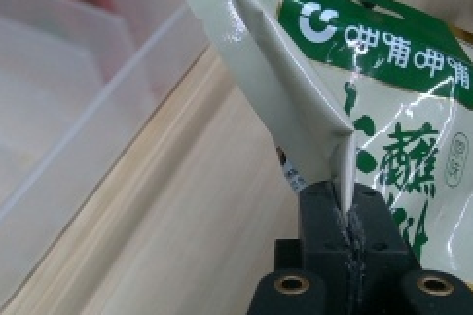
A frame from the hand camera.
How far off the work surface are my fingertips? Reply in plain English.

The fingertips are 9.0 cm off the work surface.

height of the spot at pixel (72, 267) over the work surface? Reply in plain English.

Measured up from the work surface, the spot at pixel (72, 267) is at 0.0 cm.

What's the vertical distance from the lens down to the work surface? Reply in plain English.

The camera is 19.0 cm above the work surface.

